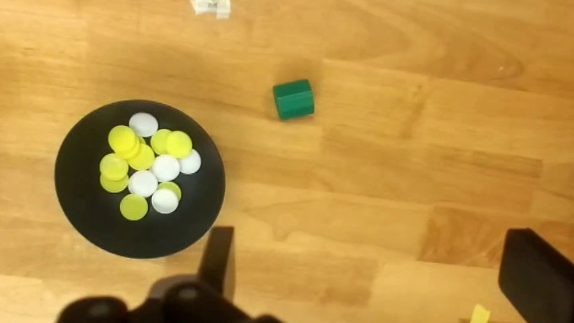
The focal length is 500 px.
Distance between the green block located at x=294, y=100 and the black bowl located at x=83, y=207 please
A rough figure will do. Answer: 25 centimetres
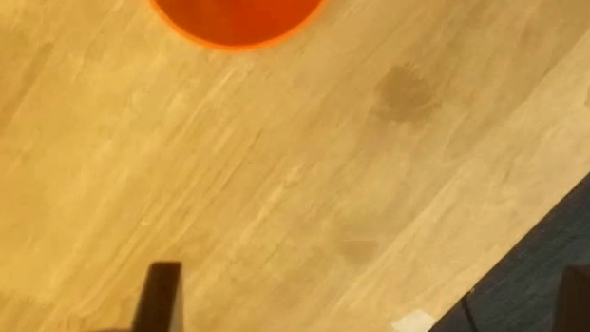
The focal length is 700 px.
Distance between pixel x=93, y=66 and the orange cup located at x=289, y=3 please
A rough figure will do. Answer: 12 centimetres
